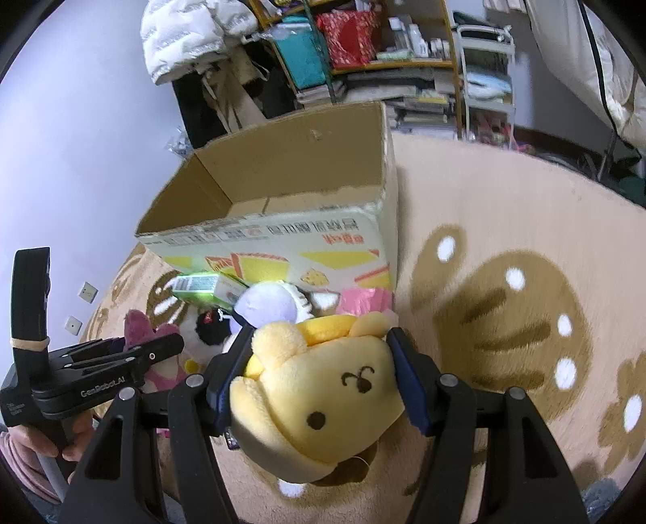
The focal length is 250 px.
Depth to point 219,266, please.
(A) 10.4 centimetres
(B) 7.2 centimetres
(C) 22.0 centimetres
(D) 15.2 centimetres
(C)
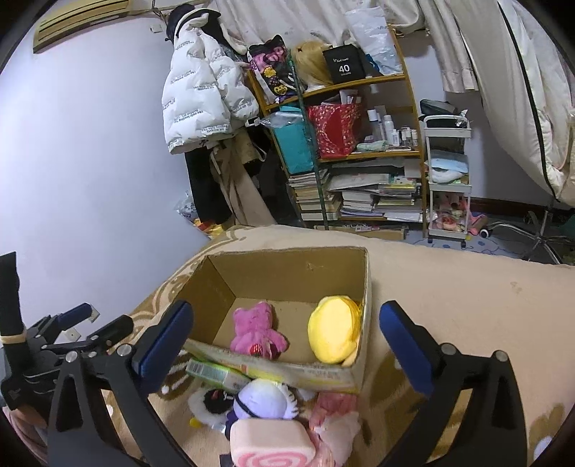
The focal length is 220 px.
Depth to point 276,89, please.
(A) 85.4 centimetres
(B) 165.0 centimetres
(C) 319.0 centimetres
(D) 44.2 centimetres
(A)
